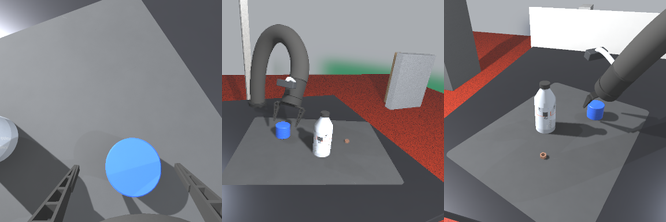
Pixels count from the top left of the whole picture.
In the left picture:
Q: Depth of the cylinder @ column 133, row 167 from the viewer? Tell me briefly.
A: From the viewpoint of this photo, the cylinder @ column 133, row 167 is 150 millimeters away.
Q: depth check: point column 195, row 1 beyond point column 6, row 80?
A: Yep.
Q: How far does the camera sit from point column 100, row 87? Tell me briefly.
A: The camera sees point column 100, row 87 at a depth of 225 millimeters.
Q: Estimate depth: point column 207, row 96. Tell me briefly.
A: Point column 207, row 96 lies at roughly 220 millimeters from the camera.
Q: Quick one: point column 132, row 40 nearer the lens than point column 167, row 206?
A: Nope.
Q: How far into the scene is point column 202, row 21, counting from the camera? Tell me briefly.
A: Point column 202, row 21 appears at a camera distance of 256 millimeters.
Q: Give an estimate of the distance between point column 6, row 80 and the cylinder @ column 133, row 167. Tell me briefly.
A: Point column 6, row 80 and the cylinder @ column 133, row 167 are 222 millimeters apart.
